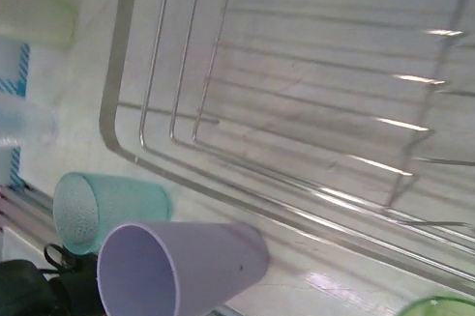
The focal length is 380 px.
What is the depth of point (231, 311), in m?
0.380
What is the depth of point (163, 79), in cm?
41.0
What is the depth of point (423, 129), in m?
0.270
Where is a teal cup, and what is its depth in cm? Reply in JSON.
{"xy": [93, 204], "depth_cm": 33.2}
